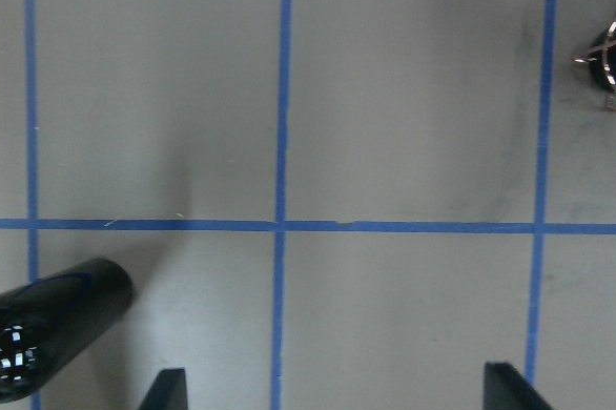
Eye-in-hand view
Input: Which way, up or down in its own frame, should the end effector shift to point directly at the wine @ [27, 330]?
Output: Move the gripper down.
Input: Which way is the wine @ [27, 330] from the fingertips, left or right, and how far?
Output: 18.6cm left.
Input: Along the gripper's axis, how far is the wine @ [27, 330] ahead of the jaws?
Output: That'd be 15.1cm.
